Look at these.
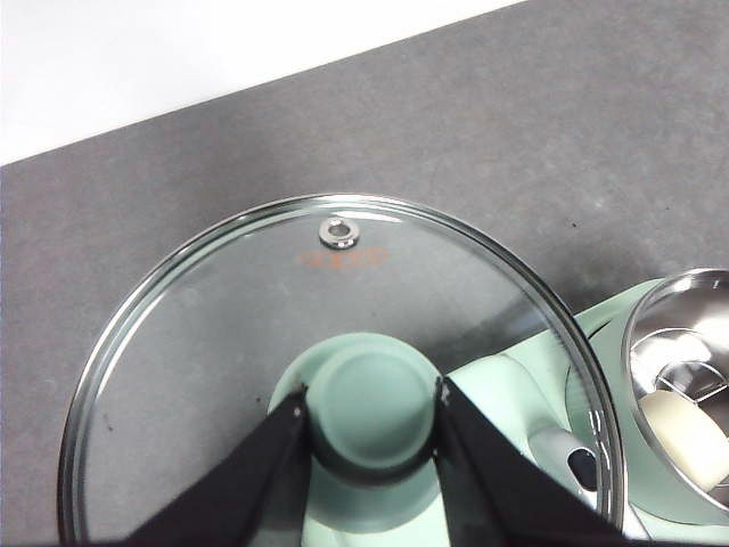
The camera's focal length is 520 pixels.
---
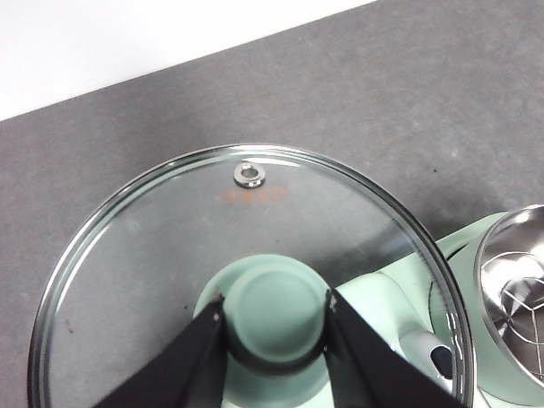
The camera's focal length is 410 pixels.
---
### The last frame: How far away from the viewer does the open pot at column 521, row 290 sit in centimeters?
Roughly 37.9 cm.

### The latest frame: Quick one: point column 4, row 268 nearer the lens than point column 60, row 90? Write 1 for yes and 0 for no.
1

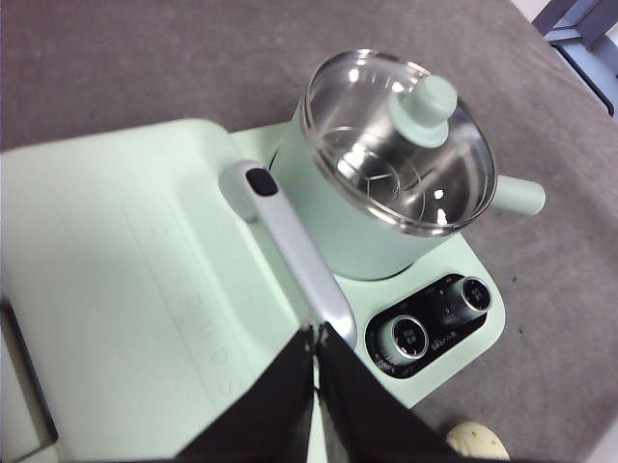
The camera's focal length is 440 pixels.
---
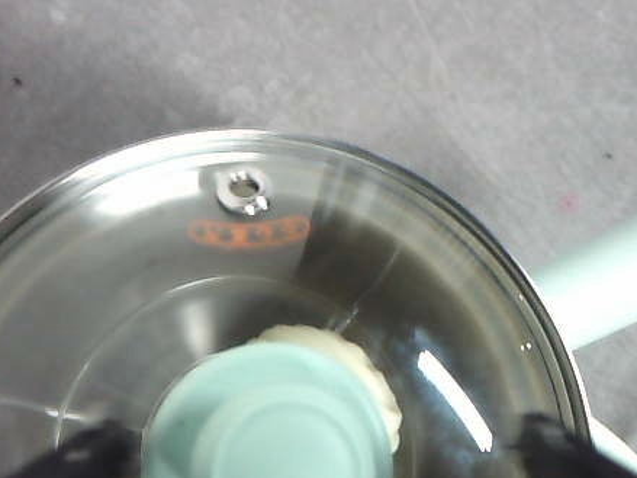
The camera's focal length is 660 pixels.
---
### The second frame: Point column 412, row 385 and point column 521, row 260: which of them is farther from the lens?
Point column 521, row 260 lies farther out.

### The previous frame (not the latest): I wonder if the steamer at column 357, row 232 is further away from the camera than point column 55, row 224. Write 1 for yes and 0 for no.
1

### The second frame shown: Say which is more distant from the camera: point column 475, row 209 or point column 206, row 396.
It's point column 475, row 209.

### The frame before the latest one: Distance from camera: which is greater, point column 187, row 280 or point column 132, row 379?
Probably point column 187, row 280.

